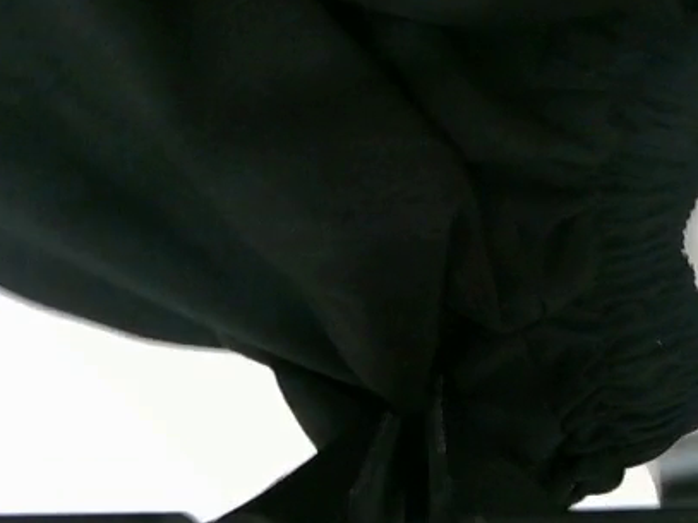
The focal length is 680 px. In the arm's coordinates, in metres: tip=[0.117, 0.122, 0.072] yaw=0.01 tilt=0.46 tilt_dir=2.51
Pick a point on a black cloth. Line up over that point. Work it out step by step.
Black cloth: pixel (374, 141)
Going straight down, the gripper lands at: (495, 269)
Error right in the image: about -0.014 m
Error up in the image: about 0.050 m
Image right, in the arm's axes = (cos(yaw), sin(yaw)) = (cos(0.01), sin(0.01)) = (1.000, 0.010)
Image up, in the arm's axes = (-sin(yaw), cos(yaw)) = (-0.010, 1.000)
Move = error right * image right + error up * image up = -0.014 * (1.000, 0.010) + 0.050 * (-0.010, 1.000) = (-0.015, 0.050) m
Target = tip + move = (0.117, 0.122) + (-0.015, 0.050) = (0.102, 0.172) m
Length of the move = sqrt((-0.015)^2 + 0.050^2) = 0.052 m
Lined up already (within 0.02 m)? 0.052 >= 0.02, so no
